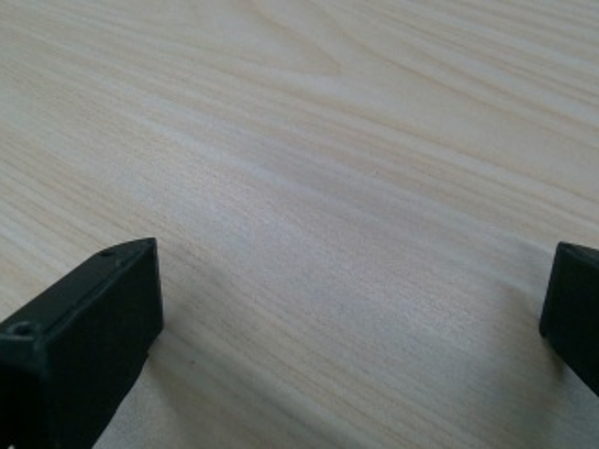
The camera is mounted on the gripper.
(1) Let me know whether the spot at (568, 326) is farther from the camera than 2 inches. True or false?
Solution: True
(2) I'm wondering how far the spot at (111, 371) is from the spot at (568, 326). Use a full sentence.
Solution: Measured in 3D, the distance from the spot at (568, 326) to the spot at (111, 371) is 3.2 inches.
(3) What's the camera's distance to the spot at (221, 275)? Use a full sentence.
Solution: The scene depth at the spot at (221, 275) is 4.2 inches.
